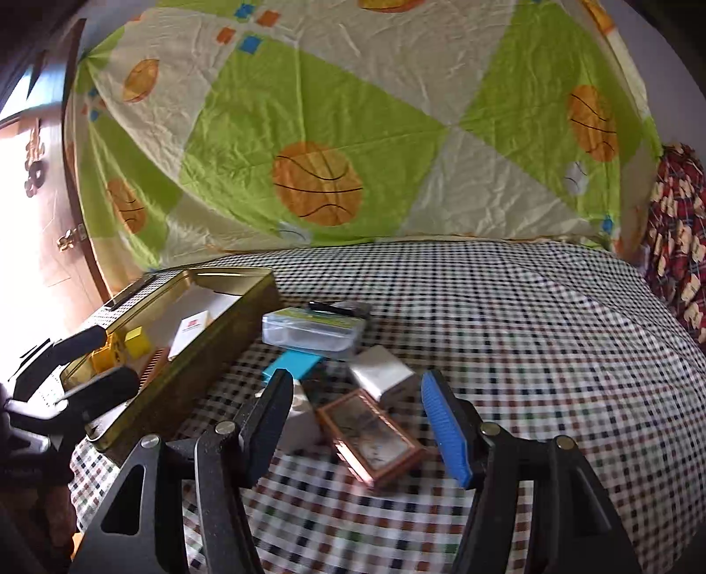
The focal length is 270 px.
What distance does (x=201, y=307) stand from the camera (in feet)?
1.151

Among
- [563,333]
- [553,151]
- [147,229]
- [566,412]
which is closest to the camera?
[566,412]

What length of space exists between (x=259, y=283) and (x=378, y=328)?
0.141 m

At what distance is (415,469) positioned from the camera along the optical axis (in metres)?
0.144

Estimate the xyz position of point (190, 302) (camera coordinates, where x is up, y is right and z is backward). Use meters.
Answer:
(0.002, -0.255, -0.362)

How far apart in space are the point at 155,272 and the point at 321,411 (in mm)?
663

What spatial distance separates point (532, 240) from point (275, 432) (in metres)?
0.508

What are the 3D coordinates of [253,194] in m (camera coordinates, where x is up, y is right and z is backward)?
(0.202, -0.188, -0.444)

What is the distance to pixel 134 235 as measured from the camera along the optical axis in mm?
498

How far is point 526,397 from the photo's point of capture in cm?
17.3

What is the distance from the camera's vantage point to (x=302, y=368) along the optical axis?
0.196 m

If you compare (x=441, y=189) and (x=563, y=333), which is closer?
(x=563, y=333)

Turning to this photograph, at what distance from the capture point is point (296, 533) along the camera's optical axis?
0.367ft

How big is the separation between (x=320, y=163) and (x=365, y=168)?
75 millimetres

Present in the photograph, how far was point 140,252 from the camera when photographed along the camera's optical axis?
0.532m

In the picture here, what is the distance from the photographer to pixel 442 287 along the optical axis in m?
0.332

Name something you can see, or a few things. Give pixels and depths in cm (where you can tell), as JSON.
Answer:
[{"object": "gold tin", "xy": [193, 379], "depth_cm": 20.2}, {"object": "white block", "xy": [382, 369], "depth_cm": 19.8}, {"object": "clear plastic case", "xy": [311, 331]}, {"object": "door", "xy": [40, 185]}, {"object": "brown framed box", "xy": [375, 434], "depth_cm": 15.4}, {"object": "teal brick", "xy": [291, 365]}]

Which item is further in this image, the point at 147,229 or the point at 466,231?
the point at 147,229
